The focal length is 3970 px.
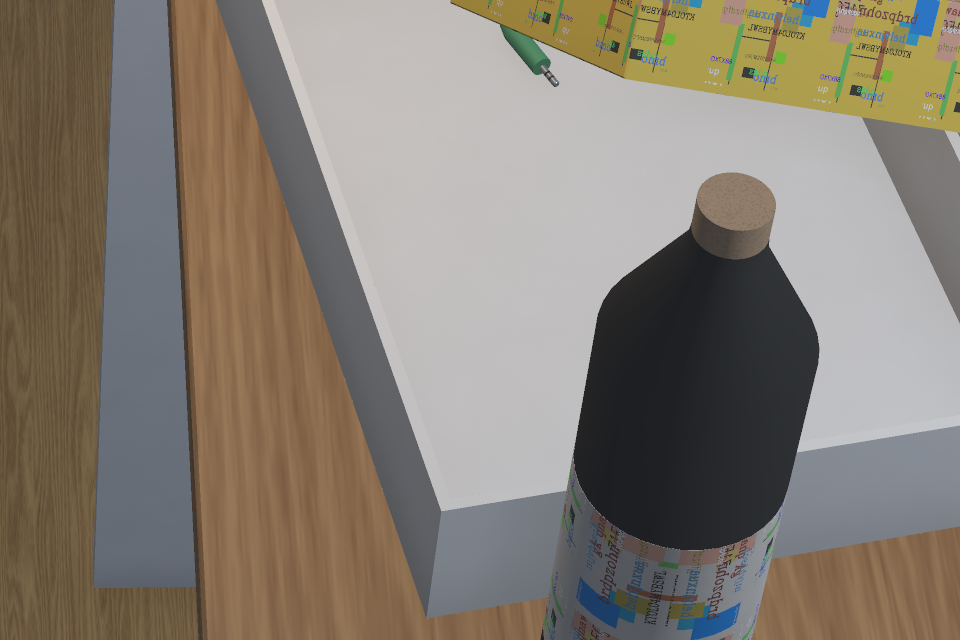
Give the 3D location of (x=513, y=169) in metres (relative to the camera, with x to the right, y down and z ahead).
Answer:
(0.016, -0.073, 1.918)

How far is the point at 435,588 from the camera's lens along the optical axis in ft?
5.65

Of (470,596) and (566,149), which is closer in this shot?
(470,596)

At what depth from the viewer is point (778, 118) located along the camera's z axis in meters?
1.96

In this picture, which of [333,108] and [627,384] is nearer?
[627,384]

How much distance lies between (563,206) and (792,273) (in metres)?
0.11

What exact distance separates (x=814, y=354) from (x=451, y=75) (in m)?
0.46

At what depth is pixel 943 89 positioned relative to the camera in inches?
72.40

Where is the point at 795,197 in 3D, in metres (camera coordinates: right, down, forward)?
(0.153, -0.059, 1.923)

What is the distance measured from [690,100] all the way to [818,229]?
10.1 cm

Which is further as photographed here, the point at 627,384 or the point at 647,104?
the point at 647,104

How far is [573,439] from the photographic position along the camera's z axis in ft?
5.93

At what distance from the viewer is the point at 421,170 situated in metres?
1.91

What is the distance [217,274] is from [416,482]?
0.636 feet

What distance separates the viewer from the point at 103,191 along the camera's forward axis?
316.5 cm

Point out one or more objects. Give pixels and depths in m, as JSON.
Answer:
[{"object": "bottle", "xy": [686, 434], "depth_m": 1.524}]

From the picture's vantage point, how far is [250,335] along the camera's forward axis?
183.5cm

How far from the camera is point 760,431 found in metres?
1.53
